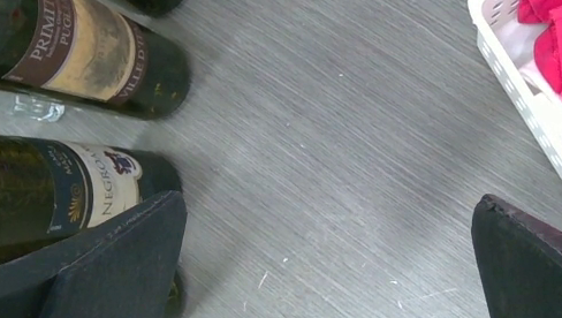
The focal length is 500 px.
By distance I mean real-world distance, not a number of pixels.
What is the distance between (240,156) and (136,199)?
0.092 m

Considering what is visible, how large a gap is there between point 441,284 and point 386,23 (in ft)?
0.671

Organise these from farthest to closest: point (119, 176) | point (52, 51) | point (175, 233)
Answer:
point (119, 176) → point (52, 51) → point (175, 233)

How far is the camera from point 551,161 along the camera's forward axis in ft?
1.097

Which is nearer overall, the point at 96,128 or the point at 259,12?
the point at 259,12

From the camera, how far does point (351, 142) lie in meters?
0.389

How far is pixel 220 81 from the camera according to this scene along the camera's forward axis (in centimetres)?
42.7

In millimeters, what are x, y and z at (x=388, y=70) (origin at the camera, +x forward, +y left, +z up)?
(382, -85, 69)

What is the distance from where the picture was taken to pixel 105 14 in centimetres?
33.1

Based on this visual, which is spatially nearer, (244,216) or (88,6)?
(88,6)

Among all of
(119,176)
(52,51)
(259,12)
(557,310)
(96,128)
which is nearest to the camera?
(557,310)

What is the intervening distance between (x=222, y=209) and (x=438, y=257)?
0.177m

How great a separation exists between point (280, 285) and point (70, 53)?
0.743 feet

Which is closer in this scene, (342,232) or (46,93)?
(46,93)

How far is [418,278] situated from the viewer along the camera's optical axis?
1.208 ft

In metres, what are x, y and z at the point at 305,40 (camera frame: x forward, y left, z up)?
(0.405, -0.021, 0.096)

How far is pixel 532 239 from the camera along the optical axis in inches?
3.96

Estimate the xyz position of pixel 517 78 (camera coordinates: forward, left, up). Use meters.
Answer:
(0.276, -0.138, 0.047)

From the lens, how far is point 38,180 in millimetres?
287

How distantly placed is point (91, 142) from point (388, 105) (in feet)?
0.873

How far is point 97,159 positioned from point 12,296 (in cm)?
27.4

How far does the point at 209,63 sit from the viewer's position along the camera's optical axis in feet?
1.413

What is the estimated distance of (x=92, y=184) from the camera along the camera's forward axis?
0.324 m
